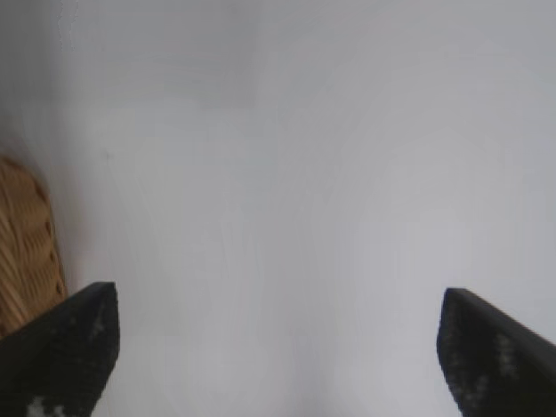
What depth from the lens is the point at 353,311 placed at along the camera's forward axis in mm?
300

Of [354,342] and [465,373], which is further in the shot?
[354,342]

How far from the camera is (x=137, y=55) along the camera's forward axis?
0.266 meters

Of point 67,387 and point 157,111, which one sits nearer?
point 67,387

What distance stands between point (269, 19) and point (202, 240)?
14.0 cm

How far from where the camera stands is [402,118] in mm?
273

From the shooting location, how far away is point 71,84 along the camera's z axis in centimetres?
27.1

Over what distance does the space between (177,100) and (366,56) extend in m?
0.114

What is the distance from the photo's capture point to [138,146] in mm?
278

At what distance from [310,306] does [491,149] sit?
148mm

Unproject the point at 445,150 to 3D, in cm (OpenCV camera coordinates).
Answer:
(10.2, -3.5, 27.7)

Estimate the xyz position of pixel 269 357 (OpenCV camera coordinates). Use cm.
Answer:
(-0.5, 10.0, 30.8)

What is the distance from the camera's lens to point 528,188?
0.281m

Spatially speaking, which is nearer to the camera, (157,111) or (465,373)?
(465,373)

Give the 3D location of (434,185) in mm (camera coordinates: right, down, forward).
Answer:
(97, -14, 282)

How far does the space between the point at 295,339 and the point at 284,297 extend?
0.030 metres

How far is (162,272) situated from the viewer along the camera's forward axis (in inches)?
11.63

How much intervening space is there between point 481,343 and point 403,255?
193mm

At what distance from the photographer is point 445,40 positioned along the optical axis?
0.263m

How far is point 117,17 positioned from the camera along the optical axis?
0.262 m

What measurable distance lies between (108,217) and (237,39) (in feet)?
0.441
